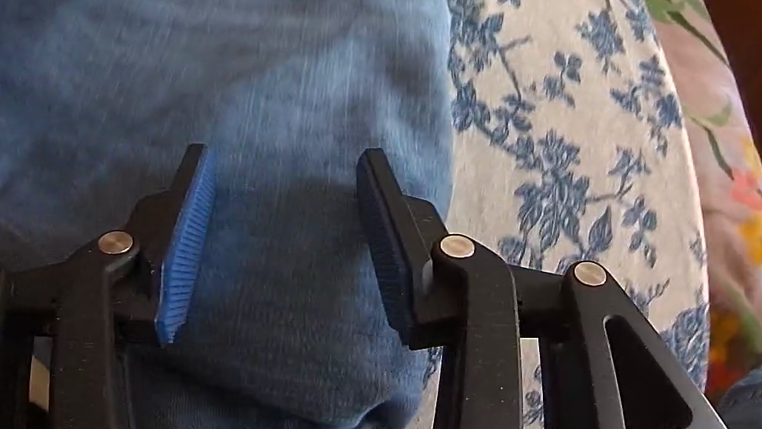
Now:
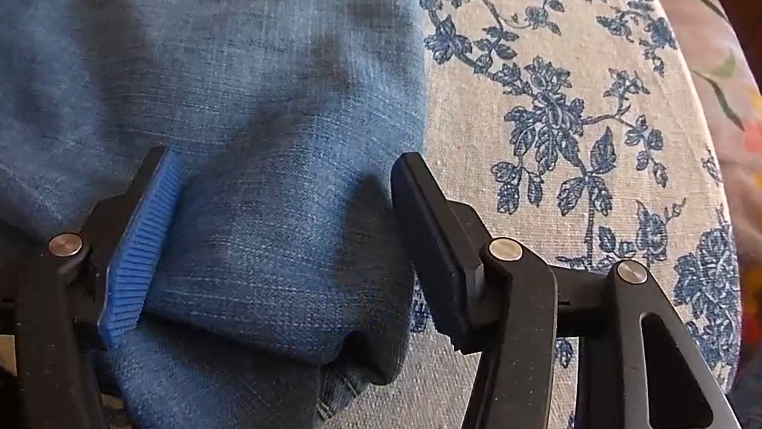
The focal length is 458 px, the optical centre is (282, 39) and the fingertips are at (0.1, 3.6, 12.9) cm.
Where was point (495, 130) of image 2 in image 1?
[505, 204]
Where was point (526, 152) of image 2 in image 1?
[531, 228]
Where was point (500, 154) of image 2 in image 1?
[507, 229]
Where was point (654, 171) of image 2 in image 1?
[644, 251]
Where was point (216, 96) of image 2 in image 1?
[251, 148]
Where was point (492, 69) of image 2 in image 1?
[508, 141]
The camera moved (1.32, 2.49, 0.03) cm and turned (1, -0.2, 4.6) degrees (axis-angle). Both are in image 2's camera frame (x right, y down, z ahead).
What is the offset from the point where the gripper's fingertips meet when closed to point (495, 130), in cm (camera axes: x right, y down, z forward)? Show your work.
Match in image 1: (505, 204)
Lens distortion: too large to triangulate
Estimated depth ≈ 14.3 cm
Right of the camera ≈ 7.3 cm
Down from the camera ≈ 3.1 cm
Offset = (right, down, depth) - fingertips = (7.3, 3.1, 14.3) - (0.1, 3.6, 12.9) = (7.2, -0.5, 1.4) cm
Between the fingers? no
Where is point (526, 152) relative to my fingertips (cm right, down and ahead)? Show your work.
Match in image 1: (531, 228)
Lens distortion: too large to triangulate
Estimated depth ≈ 13.5 cm
Right of the camera ≈ 8.2 cm
Down from the camera ≈ 3.8 cm
Offset = (right, down, depth) - fingertips = (8.2, 3.8, 13.5) - (0.1, 3.6, 12.9) = (8.1, 0.2, 0.6) cm
Between the fingers? no
